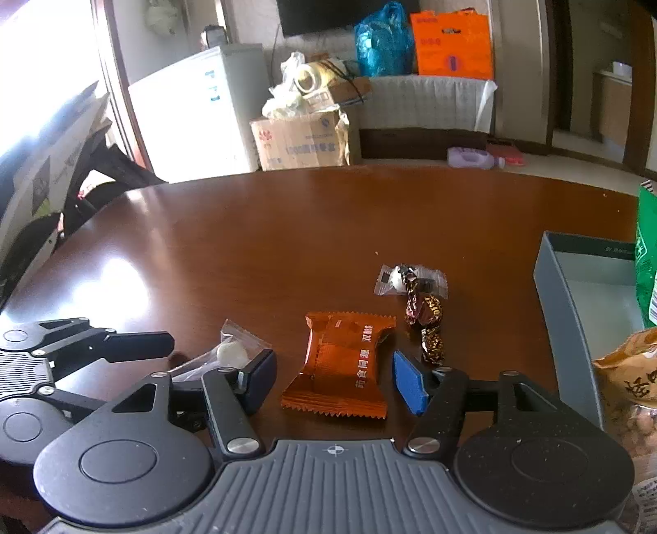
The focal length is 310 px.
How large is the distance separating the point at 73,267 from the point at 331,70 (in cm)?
137.3

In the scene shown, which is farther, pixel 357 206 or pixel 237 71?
pixel 237 71

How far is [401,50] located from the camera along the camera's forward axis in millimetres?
1321

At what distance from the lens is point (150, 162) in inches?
76.21

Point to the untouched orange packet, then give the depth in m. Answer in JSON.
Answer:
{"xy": [343, 365], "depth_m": 0.150}

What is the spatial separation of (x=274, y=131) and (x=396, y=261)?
4.713ft

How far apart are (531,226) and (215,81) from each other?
5.984ft

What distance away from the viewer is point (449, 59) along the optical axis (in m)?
1.233

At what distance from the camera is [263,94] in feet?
5.792

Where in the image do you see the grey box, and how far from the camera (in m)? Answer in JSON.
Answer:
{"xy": [575, 321], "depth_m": 0.115}

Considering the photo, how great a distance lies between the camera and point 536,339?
160 mm

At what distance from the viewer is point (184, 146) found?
1.760 metres

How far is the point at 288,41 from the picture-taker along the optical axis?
5.539 feet

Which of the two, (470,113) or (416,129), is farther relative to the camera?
(416,129)

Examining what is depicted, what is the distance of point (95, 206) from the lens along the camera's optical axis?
36.52 inches

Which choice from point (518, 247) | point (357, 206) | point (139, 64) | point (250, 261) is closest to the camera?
point (518, 247)

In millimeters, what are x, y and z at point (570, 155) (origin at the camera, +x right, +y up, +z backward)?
(1797, 955, -1682)

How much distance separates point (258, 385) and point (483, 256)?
206 millimetres

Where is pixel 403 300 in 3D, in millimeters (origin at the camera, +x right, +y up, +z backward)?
(46, -14, -204)
